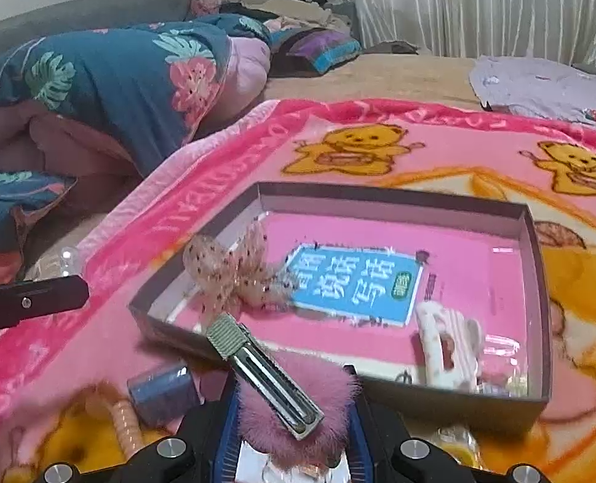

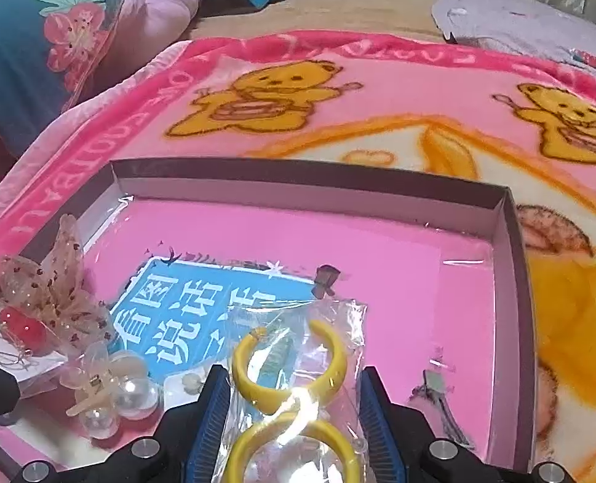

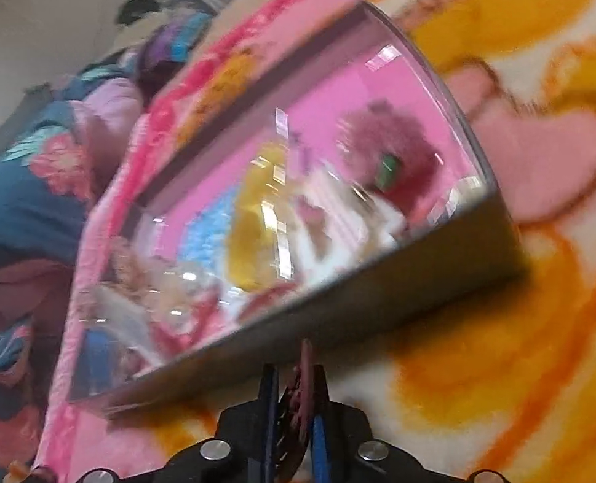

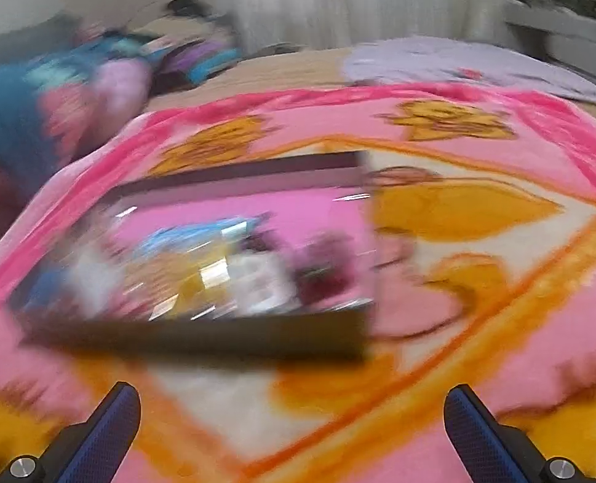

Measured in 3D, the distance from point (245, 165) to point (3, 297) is 326 millimeters.
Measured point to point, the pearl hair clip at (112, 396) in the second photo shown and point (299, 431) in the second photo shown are 99 millimeters apart.
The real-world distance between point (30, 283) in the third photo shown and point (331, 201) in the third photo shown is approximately 622 millimeters.
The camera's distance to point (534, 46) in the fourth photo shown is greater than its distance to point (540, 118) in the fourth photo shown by 1571 millimeters.
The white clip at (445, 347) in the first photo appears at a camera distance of 213 millimeters.
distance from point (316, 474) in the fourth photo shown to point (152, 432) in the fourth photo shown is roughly 96 millimeters
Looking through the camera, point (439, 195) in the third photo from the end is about 218 millimeters away.
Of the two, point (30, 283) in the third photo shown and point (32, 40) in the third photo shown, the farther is point (32, 40) in the third photo shown.
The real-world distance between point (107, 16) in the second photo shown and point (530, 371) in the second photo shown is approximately 636 millimeters.
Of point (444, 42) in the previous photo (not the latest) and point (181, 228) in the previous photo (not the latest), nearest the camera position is point (444, 42) in the previous photo (not the latest).
